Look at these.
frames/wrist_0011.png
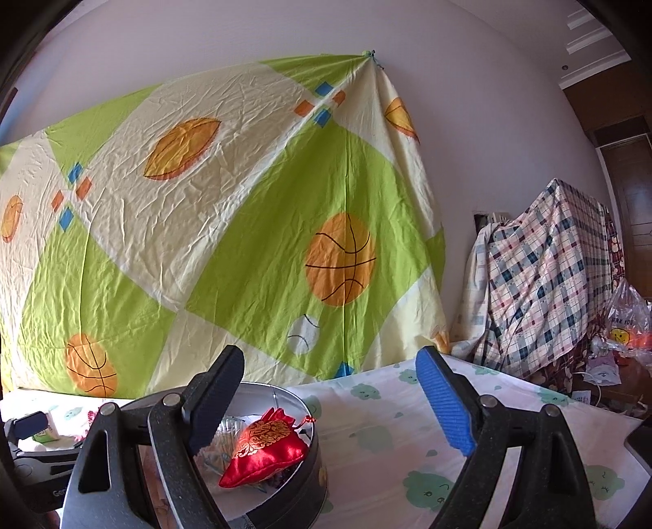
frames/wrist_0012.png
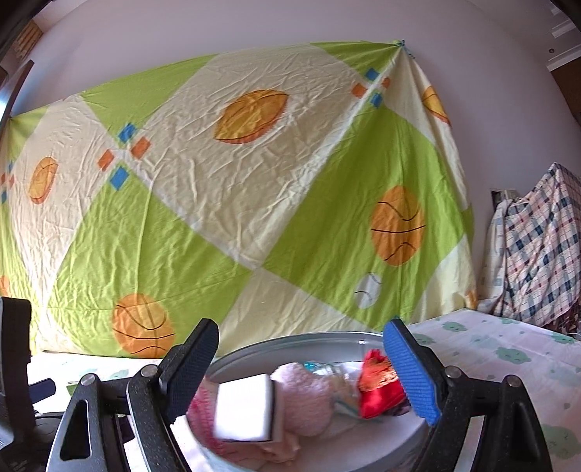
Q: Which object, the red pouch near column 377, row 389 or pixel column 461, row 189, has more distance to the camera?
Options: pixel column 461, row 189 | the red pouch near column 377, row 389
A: pixel column 461, row 189
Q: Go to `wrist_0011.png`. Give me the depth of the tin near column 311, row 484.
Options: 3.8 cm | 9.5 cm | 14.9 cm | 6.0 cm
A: 14.9 cm
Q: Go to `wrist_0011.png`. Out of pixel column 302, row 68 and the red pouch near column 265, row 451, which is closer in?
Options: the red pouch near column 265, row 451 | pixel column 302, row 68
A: the red pouch near column 265, row 451
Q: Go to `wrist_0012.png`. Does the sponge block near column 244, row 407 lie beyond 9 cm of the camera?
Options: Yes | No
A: Yes
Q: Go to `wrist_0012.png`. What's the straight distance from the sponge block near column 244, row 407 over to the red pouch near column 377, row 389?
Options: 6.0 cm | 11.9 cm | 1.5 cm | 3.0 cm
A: 11.9 cm
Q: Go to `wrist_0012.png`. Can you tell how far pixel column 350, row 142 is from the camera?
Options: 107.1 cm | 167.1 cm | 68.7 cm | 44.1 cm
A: 44.1 cm
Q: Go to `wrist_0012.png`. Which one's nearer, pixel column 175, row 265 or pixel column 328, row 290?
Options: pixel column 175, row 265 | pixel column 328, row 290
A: pixel column 175, row 265
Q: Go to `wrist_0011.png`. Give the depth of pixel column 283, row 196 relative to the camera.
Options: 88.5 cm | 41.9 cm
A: 41.9 cm
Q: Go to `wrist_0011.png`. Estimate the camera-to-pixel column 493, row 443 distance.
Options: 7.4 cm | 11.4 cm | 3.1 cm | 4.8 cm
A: 4.8 cm
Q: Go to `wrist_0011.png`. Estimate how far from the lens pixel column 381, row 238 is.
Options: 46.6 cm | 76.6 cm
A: 46.6 cm
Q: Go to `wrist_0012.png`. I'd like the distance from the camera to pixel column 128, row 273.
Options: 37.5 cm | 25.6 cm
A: 37.5 cm
